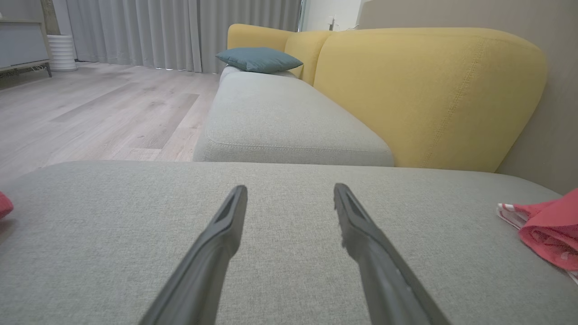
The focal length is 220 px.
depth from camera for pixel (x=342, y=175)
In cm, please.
37.5
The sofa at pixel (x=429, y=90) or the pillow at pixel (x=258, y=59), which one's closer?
sofa
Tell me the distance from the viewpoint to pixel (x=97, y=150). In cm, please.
103.1
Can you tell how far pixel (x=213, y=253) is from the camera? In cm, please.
7.2
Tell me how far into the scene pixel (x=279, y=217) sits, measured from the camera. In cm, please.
25.8
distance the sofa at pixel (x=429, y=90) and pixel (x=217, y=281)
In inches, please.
27.4
